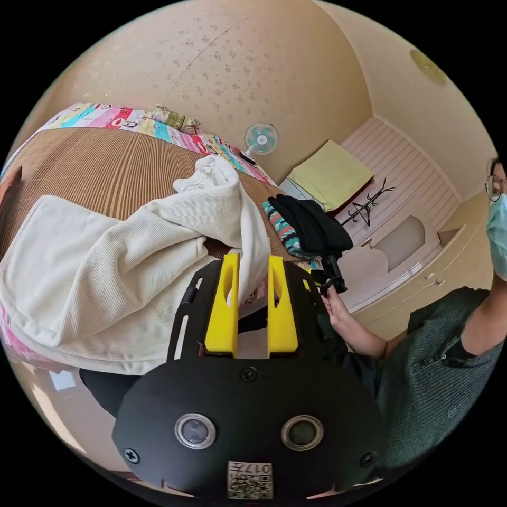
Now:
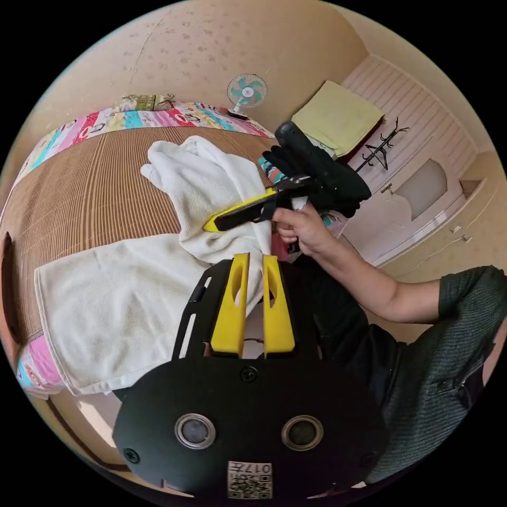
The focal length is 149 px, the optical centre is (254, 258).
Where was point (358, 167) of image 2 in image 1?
[343, 222]
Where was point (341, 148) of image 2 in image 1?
[330, 203]
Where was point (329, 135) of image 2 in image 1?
[321, 191]
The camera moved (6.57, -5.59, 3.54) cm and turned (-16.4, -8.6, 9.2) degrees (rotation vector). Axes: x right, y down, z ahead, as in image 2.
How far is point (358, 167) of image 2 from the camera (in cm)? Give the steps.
Same point in image 1: (343, 222)
Lens distortion: too large to triangulate
Depth by eye ≈ 142.5 cm
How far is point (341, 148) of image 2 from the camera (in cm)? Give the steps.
Same point in image 1: (330, 203)
Lens distortion: too large to triangulate
Depth by eye ≈ 129.7 cm
